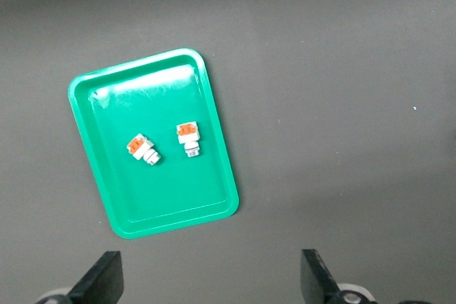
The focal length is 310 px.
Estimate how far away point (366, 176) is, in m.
0.614
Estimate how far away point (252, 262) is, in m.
0.653
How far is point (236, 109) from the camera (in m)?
0.596
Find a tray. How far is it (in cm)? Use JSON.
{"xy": [146, 96], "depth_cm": 59.4}
